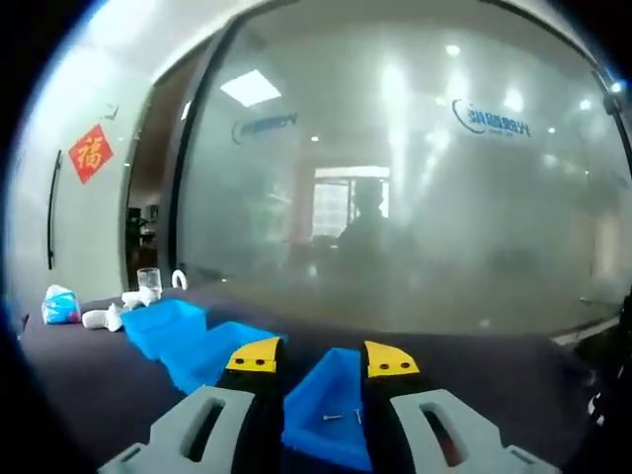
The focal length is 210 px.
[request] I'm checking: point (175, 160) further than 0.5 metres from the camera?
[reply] Yes
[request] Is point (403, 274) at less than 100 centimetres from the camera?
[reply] Yes
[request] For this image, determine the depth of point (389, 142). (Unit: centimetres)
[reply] About 41 centimetres
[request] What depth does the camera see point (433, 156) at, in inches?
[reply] About 15 inches
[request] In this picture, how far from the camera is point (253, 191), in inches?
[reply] About 22 inches
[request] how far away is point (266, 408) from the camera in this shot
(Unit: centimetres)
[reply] About 5 centimetres
